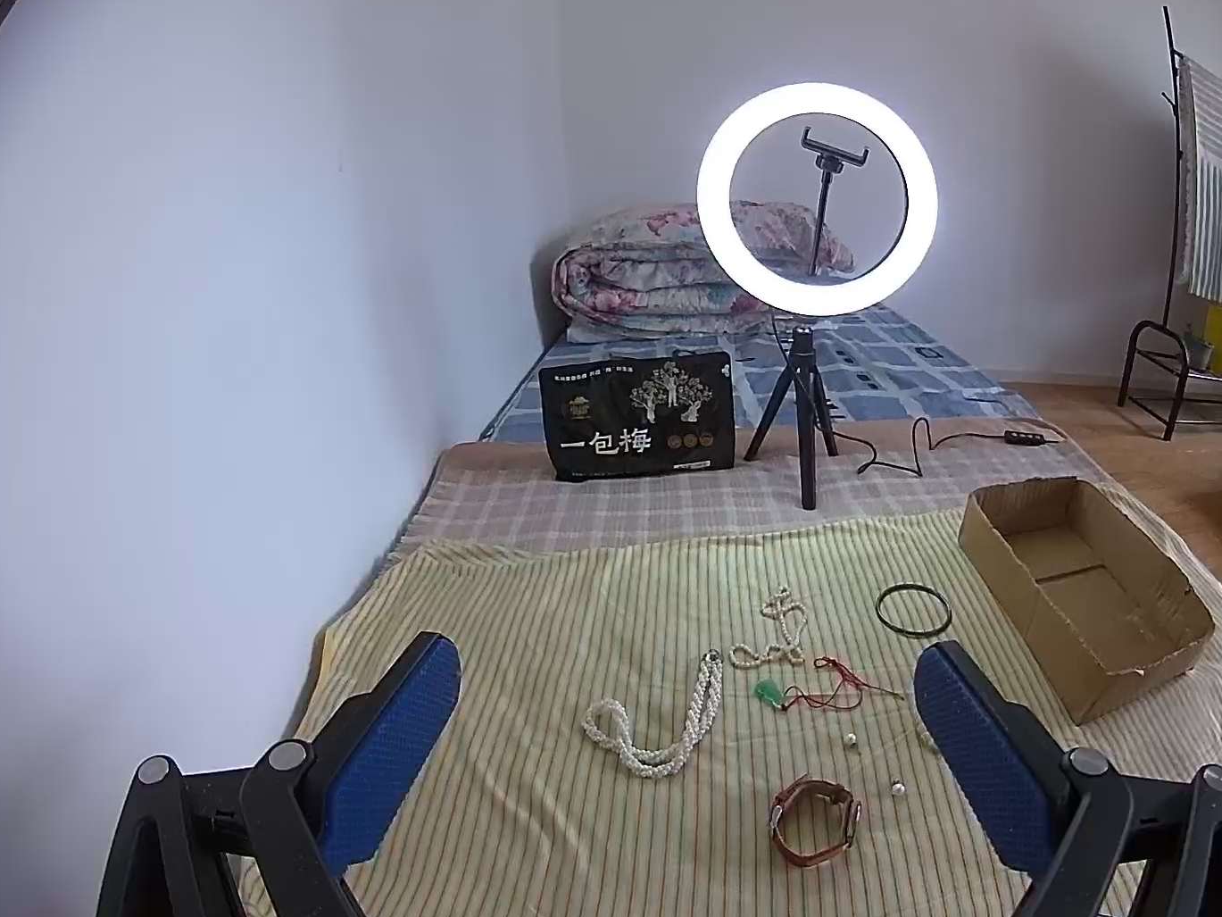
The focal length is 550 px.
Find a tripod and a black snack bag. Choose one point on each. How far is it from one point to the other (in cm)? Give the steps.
Tripod: pixel (801, 370), depth ≈ 61.0 cm
Black snack bag: pixel (617, 418), depth ≈ 66.1 cm
Gap across the image ≈ 22.0 cm
Depth gap = 66.1 − 61.0 = 5.1 cm
Total distance = √(gap across the image² + depth gap²) = √(22.0² + 5.1²) = 22.6 cm
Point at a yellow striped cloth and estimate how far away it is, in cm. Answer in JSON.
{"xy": [537, 886], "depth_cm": 25.8}
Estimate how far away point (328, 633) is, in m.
0.412
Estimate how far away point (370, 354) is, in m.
0.538
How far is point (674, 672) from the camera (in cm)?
41.2
